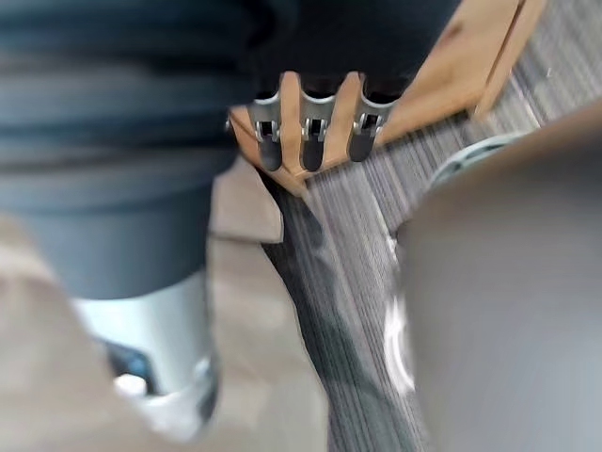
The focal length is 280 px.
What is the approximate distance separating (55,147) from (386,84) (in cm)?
10.5

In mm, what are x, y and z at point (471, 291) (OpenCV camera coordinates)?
(51, 15, 81)

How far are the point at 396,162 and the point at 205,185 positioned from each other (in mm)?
632

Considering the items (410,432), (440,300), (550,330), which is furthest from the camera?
(410,432)

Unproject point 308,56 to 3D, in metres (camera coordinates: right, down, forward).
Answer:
(0.004, -0.043, 0.068)

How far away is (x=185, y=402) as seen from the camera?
0.277ft

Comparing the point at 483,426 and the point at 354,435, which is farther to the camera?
the point at 354,435

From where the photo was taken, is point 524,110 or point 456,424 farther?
point 524,110

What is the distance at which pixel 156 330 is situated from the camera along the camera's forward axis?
0.071 metres

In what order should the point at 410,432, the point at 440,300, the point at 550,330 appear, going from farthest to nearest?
the point at 410,432
the point at 440,300
the point at 550,330

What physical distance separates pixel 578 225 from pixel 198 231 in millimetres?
86

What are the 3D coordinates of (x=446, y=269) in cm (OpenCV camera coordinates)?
(4.8, 1.0, 9.0)

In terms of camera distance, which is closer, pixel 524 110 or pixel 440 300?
pixel 440 300

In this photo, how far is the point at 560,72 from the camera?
0.554 meters

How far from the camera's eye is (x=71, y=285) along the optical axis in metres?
0.063

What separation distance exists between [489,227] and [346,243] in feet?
1.808

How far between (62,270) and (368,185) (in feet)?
2.055

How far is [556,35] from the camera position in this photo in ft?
1.864

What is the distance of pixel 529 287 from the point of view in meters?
0.069

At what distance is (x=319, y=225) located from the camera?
655 mm

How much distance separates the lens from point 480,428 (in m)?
0.074

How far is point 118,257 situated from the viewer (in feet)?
0.193

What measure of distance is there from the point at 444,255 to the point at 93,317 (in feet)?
0.328
